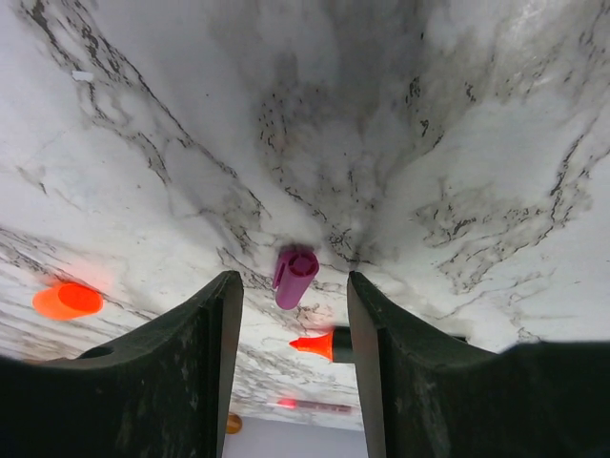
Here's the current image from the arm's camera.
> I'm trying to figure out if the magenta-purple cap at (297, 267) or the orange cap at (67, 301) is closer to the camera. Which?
The closer one is the magenta-purple cap.
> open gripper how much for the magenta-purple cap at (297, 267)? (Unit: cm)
Around 1.5 cm across.
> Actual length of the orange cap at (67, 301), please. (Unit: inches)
Best guess, 1.5 in.
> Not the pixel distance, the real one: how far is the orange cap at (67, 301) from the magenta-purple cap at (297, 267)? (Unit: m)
I'd say 0.145 m.
